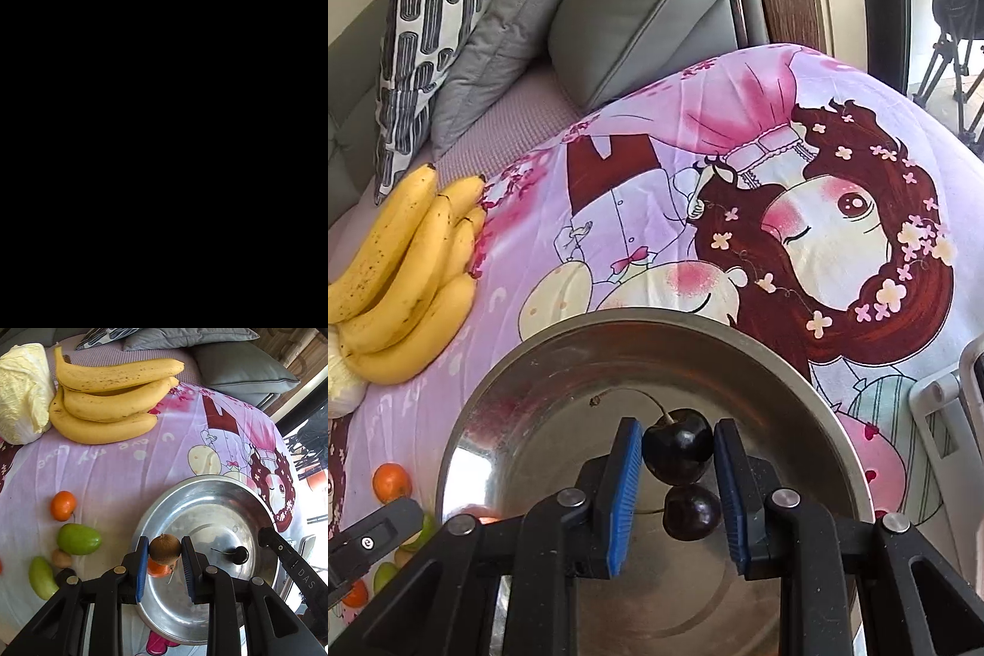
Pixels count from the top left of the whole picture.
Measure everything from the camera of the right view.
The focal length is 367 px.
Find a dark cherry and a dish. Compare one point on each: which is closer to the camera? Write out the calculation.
Dark cherry: at (677, 448), depth ~ 11.9 cm
Dish: at (500, 389), depth ~ 19.3 cm
Compare the depths: 11.9 < 19.3
Closer to the camera: dark cherry
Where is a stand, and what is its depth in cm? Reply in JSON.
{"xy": [953, 458], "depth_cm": 12.8}
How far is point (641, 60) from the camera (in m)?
0.316
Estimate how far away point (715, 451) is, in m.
0.114
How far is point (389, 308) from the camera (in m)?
0.227
